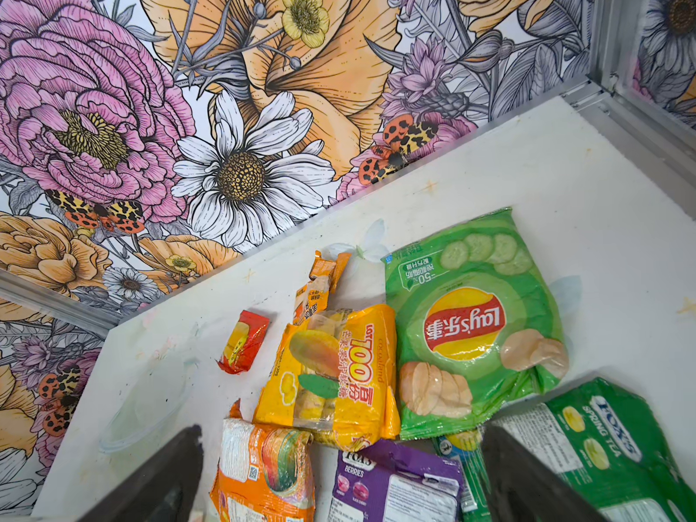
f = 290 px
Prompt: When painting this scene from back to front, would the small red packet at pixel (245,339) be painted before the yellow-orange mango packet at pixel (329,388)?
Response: yes

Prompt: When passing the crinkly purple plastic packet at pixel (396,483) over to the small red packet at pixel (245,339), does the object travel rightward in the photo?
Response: no

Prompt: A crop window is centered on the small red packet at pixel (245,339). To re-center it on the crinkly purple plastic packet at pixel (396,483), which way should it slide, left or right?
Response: right

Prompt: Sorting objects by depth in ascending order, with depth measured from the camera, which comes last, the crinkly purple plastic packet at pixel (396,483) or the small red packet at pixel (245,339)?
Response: the small red packet

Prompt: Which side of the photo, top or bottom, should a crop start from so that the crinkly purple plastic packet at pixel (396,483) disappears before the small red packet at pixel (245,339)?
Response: bottom

